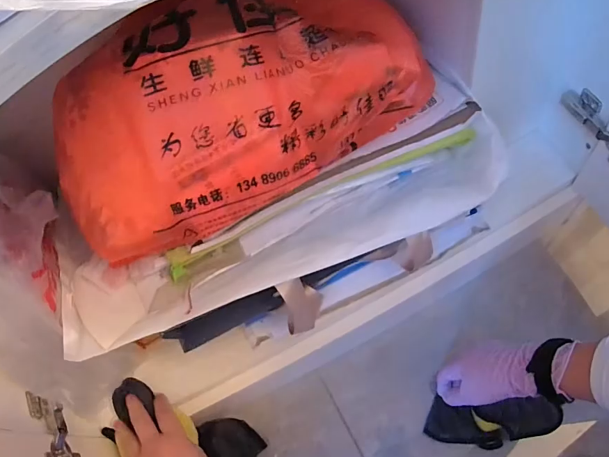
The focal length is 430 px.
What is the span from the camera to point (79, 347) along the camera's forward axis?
35.2 cm

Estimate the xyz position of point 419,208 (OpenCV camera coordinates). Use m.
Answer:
(0.111, -0.021, 0.407)

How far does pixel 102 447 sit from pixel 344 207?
1.318ft

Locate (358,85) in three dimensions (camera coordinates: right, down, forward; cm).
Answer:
(4.1, -10.9, 31.1)

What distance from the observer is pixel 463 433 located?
48.9 cm

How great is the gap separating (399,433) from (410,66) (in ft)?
1.460

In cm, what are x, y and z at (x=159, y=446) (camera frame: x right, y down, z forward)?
(-14.9, 22.2, 38.2)

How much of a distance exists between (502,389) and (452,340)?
16.0 centimetres

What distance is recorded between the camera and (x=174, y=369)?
1.599 ft

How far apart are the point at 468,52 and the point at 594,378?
0.327 m

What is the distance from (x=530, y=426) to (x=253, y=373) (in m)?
0.382

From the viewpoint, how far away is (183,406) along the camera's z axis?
480 millimetres

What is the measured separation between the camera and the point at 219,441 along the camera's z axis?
1.562ft

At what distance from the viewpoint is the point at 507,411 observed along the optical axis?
18.44 inches

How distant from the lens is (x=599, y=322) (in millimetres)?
552

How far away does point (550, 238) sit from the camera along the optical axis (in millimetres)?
712

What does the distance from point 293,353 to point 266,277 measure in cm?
15.8

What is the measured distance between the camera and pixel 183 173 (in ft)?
0.980
